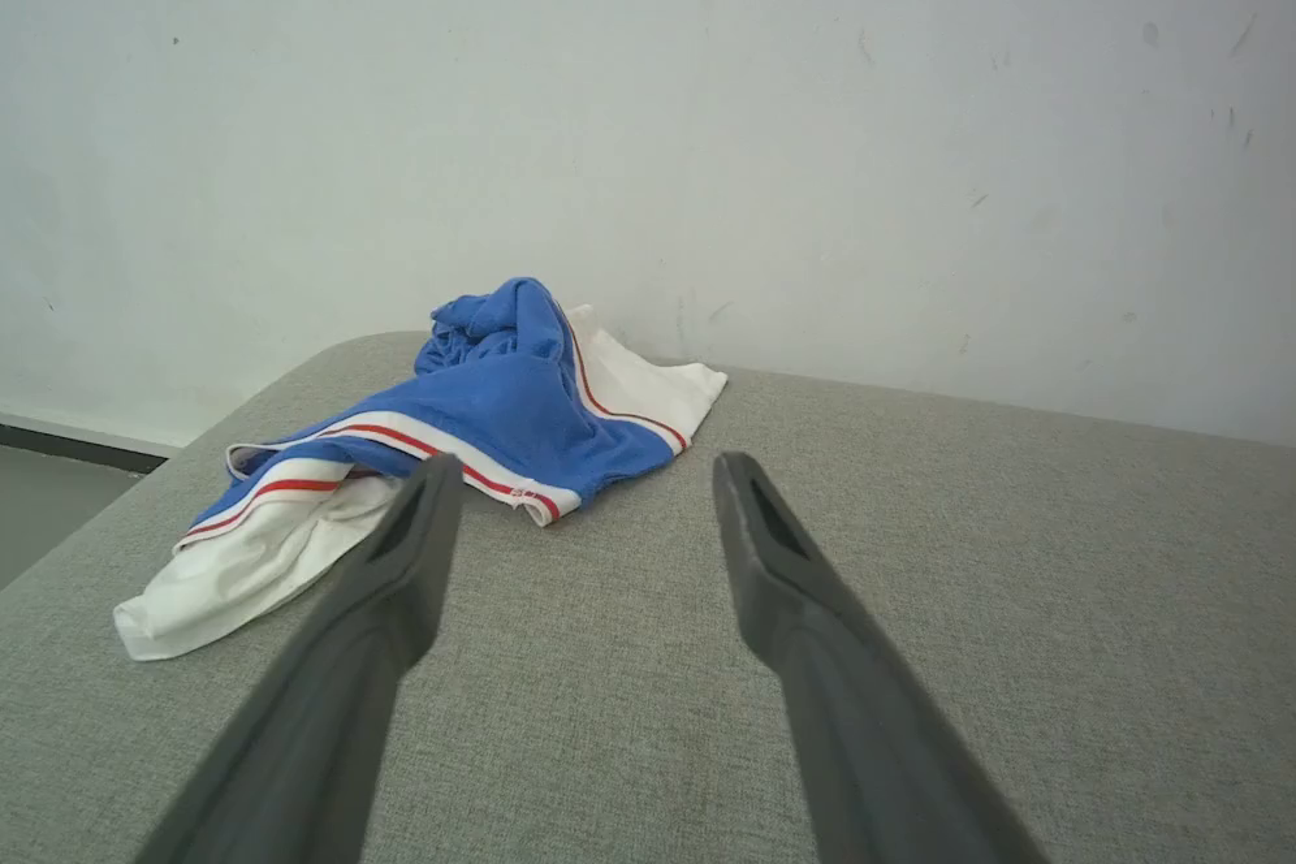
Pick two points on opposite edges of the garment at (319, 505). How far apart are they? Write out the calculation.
Real span ≈ 34.2 cm
Edge pixels: (115, 611), (624, 348)
Span in pixels = √((624 − 115)² + (611 − 348)²) = 573 px
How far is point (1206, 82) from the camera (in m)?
0.457
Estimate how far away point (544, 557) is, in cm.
29.8
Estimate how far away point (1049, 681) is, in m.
0.246
